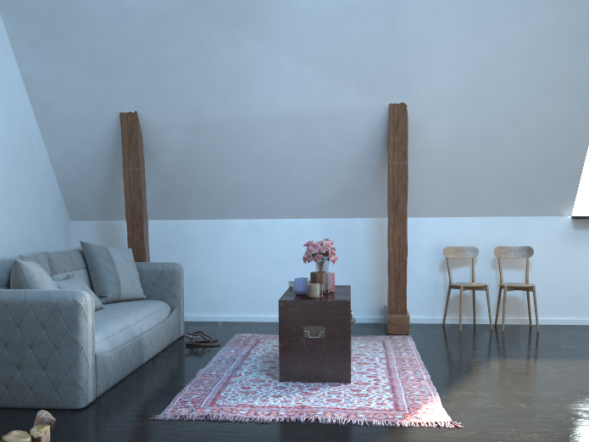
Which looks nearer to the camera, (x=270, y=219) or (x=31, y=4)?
(x=31, y=4)

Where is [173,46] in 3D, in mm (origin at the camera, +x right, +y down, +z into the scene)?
(-942, -1357, 5800)

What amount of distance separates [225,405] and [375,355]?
1.70 meters

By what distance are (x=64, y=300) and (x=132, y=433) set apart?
32.0 inches

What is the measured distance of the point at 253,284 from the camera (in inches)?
274

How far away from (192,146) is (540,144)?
2868mm

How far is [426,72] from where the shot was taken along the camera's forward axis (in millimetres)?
5861

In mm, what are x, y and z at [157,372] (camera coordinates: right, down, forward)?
(-880, 967, 4762)

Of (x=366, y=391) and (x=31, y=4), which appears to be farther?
(x=31, y=4)

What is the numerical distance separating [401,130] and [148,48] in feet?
6.89

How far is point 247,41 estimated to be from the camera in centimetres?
574

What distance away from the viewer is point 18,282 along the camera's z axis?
408cm

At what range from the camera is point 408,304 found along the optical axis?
6.85m

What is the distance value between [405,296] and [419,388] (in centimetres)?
203

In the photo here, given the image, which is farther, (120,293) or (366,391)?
(120,293)

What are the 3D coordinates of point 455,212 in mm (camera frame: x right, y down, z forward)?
(1421, -75, 6774)

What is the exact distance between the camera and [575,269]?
22.1 feet

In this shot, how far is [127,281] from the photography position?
18.6 feet

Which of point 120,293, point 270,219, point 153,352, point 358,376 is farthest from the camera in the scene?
point 270,219

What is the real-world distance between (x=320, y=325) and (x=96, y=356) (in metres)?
1.31

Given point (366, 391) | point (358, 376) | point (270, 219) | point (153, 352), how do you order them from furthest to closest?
1. point (270, 219)
2. point (153, 352)
3. point (358, 376)
4. point (366, 391)

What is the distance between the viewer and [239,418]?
367 cm

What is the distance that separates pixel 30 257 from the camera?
4.79 m
